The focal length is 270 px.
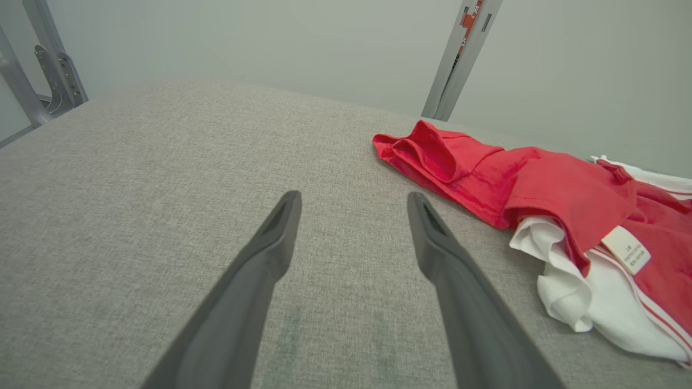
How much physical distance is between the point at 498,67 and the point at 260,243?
71.4 cm

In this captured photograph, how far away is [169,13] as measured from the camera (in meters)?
0.590

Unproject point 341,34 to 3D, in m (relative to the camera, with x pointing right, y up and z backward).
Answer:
(-0.010, 0.340, -0.591)

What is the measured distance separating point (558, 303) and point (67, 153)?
1.268 feet

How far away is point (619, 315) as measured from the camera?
160 mm

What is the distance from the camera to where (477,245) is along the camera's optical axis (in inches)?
7.87

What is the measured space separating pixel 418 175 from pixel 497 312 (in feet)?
0.607

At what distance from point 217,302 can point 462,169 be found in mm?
222

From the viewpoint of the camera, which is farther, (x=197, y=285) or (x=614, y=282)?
(x=614, y=282)

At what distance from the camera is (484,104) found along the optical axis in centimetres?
66.3

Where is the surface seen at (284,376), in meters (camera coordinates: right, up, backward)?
(-0.030, -0.093, -0.126)

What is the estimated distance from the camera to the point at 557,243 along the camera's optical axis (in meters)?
0.175

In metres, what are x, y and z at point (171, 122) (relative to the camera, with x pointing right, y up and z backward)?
(-0.178, 0.064, -0.265)

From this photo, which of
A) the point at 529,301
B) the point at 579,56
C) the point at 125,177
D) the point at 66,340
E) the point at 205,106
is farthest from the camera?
the point at 579,56

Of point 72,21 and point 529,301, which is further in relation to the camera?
point 72,21

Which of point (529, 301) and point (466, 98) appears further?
point (466, 98)

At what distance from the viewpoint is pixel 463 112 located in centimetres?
68.1

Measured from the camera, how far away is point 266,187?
211mm

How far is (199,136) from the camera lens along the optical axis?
0.825 feet

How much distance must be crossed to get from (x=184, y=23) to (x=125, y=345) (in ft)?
2.346

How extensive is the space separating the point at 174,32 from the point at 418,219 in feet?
2.559

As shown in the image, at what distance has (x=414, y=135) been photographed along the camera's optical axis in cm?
24.4

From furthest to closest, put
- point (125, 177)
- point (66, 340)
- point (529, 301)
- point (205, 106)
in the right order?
point (205, 106) → point (125, 177) → point (529, 301) → point (66, 340)
